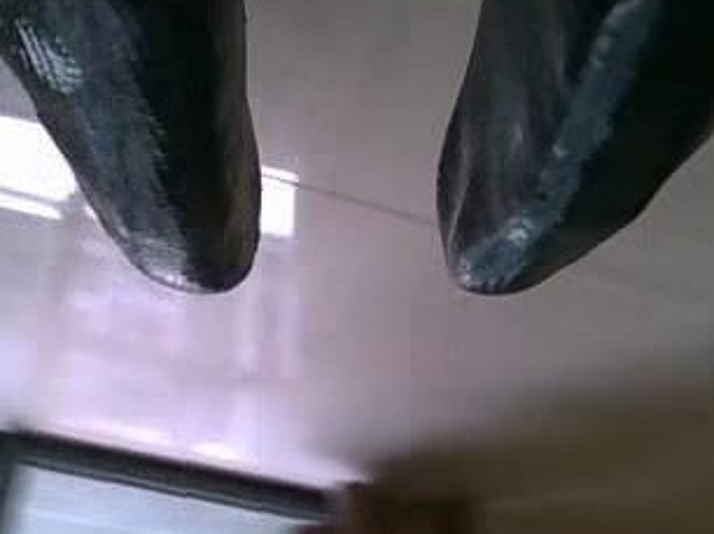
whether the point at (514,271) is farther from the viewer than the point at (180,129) Yes.
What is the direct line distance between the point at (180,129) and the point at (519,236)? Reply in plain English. Around 32 mm, point to point.
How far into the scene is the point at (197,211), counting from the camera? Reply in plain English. 78 mm or so.
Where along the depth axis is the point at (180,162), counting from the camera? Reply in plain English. Close to 70 mm.
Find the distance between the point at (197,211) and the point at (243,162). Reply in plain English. Just about 6 mm.
